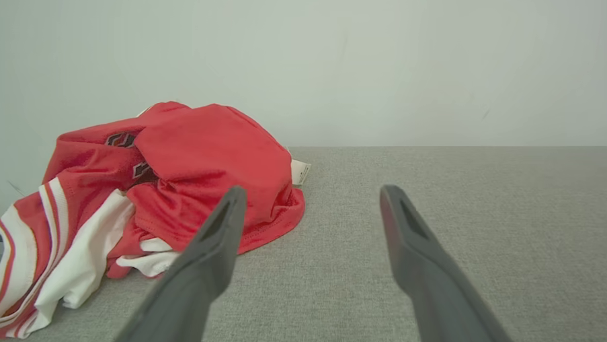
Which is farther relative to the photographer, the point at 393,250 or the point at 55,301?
the point at 55,301

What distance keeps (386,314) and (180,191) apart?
0.628ft

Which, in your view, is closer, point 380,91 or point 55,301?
point 55,301

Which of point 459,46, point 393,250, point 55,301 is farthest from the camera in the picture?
point 459,46

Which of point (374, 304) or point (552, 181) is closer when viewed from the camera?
point (374, 304)

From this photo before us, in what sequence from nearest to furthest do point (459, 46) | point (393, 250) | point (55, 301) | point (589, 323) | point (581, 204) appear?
1. point (393, 250)
2. point (589, 323)
3. point (55, 301)
4. point (581, 204)
5. point (459, 46)

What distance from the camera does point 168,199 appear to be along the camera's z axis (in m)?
0.277

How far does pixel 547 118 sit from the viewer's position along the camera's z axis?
0.603 m

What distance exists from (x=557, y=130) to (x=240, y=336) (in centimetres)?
69.4

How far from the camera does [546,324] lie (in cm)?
20.4

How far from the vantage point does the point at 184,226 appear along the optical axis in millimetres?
265

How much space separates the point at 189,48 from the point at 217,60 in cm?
5.4

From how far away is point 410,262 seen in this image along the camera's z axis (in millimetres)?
84

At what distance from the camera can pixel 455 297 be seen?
0.069m

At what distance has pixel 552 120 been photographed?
0.604 m

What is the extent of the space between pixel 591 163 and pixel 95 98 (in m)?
0.850

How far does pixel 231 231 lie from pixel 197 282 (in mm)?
19

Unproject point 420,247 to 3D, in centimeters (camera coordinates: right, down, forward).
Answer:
(3.1, 2.0, 8.3)

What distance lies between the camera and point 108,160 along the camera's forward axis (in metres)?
0.284

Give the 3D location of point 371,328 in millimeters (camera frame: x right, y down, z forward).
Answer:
(47, 107, 213)

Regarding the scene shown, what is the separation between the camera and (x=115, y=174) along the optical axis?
28.4cm

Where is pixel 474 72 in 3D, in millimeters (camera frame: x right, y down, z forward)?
(311, -178, 584)

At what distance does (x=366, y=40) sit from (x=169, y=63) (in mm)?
372
